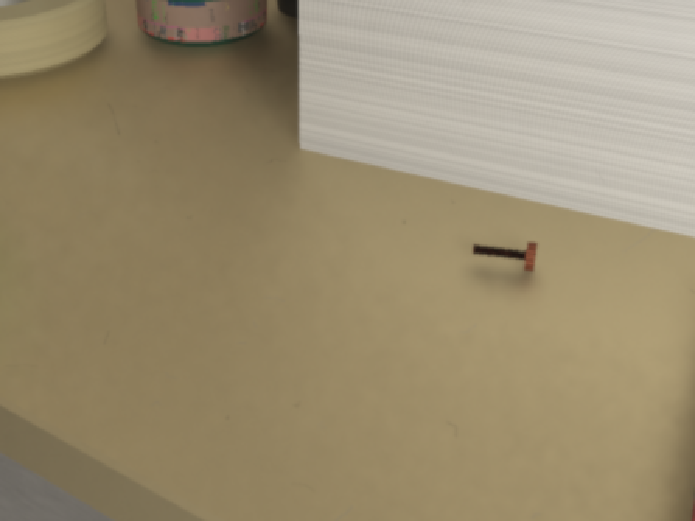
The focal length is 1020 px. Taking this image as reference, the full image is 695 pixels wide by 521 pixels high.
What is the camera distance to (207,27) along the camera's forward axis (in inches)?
24.69

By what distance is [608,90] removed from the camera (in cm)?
43.7

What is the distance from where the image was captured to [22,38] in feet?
1.904

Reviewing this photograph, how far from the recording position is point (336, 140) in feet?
1.667

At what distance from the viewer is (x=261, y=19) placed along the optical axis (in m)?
0.653

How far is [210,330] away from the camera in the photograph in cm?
38.9

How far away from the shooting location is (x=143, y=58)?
620mm

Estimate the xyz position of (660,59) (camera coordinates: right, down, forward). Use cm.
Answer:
(12.6, -8.1, 42.2)

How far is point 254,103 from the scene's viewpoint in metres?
0.566

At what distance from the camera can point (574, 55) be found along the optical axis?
1.430 feet

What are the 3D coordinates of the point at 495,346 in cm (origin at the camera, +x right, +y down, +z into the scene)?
(5.5, 3.2, 38.5)
